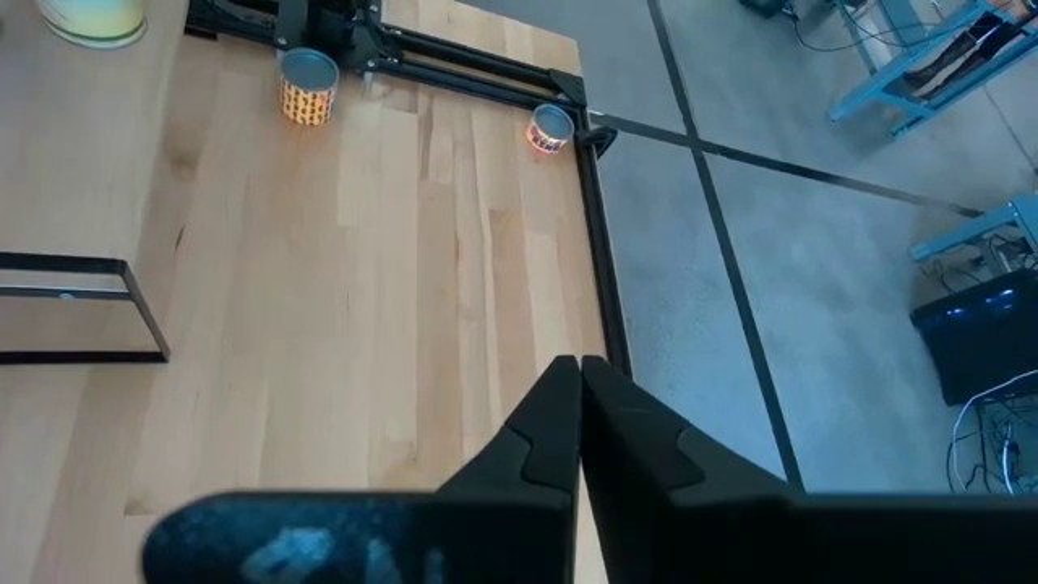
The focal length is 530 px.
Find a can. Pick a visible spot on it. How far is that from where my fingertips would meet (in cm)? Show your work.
Where the fingertips would meet: pixel (572, 375), depth: about 10.9 cm
Can: pixel (308, 65), depth: about 60.2 cm
Forward = object depth - fingertip depth = 60.2 - 10.9 = 49.3 cm
Right of the fingertips: about -25.4 cm
Down from the fingertips: about -27.2 cm
Straight-line distance = sqrt(forward^2 + right^2 + down^2) = sqrt(49.3^2 + (-25.4)^2 + (-27.2)^2) = 61.8 cm
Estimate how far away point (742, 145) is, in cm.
258.6
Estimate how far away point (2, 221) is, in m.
0.335
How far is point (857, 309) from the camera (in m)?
2.397
